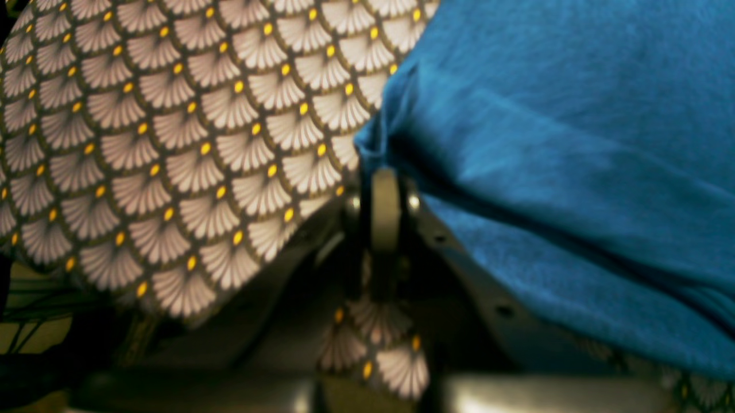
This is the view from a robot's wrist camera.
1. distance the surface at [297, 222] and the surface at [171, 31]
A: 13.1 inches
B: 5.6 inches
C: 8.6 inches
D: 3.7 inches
B
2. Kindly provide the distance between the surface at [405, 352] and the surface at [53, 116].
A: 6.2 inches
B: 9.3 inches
B
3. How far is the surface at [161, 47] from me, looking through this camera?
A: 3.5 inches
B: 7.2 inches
B
